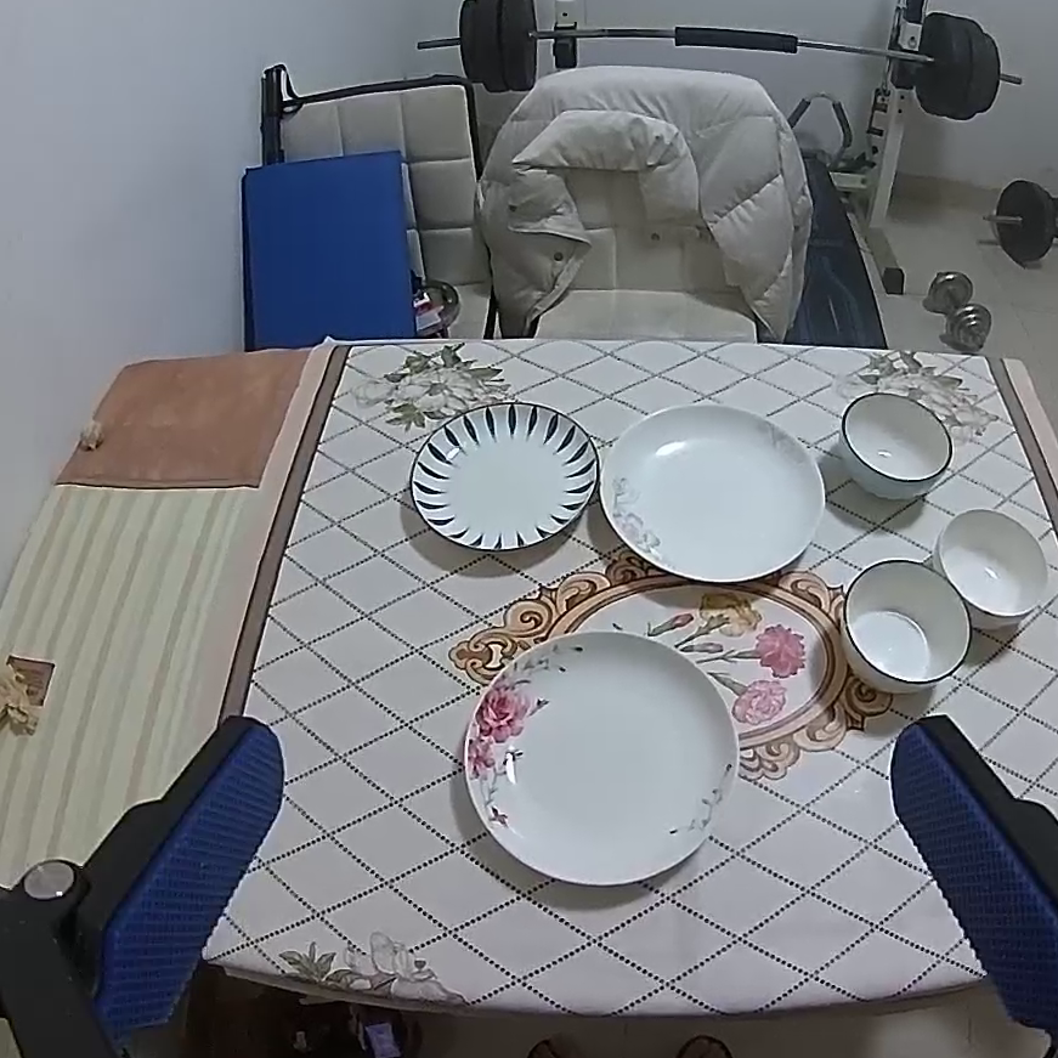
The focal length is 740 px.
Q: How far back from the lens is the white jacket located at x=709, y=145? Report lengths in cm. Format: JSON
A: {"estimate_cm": 106.1}
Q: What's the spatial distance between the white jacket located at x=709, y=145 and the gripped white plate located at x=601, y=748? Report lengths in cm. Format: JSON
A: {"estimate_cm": 94.3}
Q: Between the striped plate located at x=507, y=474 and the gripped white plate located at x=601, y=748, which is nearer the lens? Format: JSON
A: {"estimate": "gripped white plate"}
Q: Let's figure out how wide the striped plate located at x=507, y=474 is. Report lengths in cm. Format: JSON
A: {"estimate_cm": 16.7}
